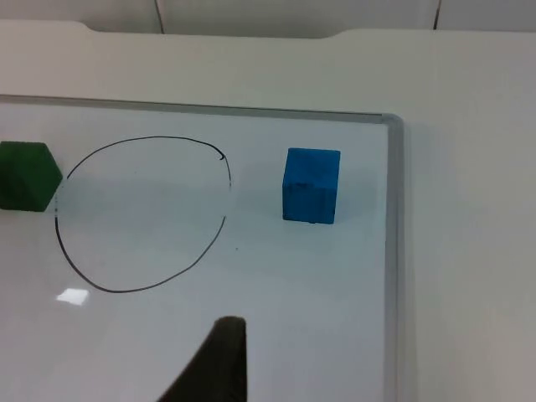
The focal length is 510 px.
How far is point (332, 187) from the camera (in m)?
0.440
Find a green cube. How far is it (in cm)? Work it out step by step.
Location: (28, 176)
Endpoints: (31, 142), (31, 211)
Size in pixels = 211 - 142 = 69 px
Physical size ≈ 6.8 cm
Distance from the camera = focal length * physical size / size in pixels = 510 * 6.8 / 69 = 50.3 cm
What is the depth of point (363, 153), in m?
0.538
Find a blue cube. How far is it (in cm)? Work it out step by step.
Location: (311, 184)
Endpoints: (307, 222), (313, 149)
Size in pixels = sqrt((313 - 307)^2 + (222 - 149)^2) = 73 px
Physical size ≈ 6.8 cm
Distance from the camera = focal length * physical size / size in pixels = 510 * 6.8 / 73 = 47.5 cm
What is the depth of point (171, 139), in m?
0.573
